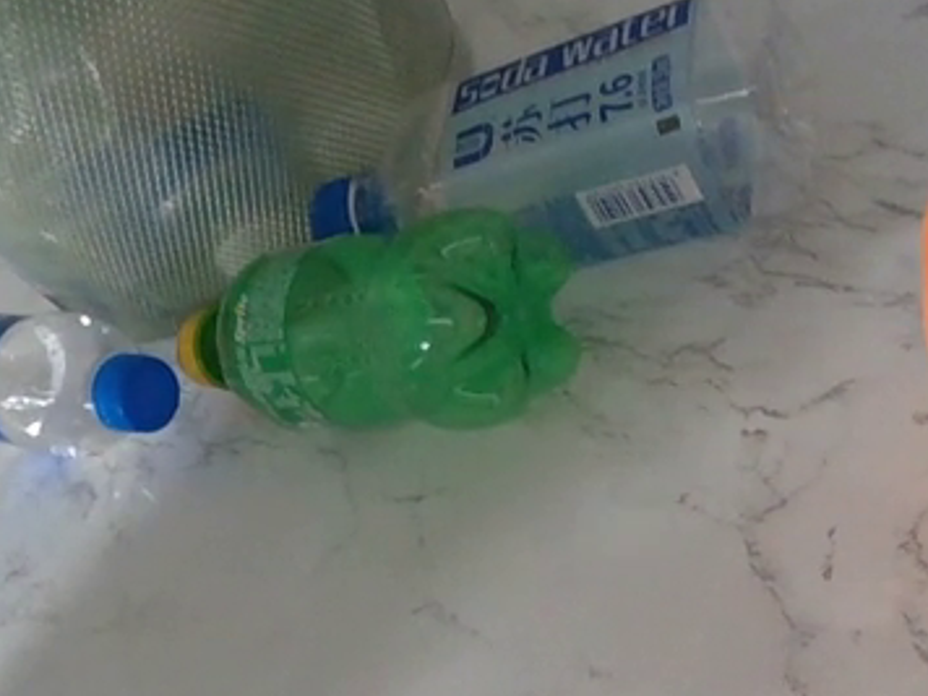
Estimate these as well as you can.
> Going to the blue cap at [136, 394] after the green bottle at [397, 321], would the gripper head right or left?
Left.
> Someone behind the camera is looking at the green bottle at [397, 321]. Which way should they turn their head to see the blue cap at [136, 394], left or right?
Left.
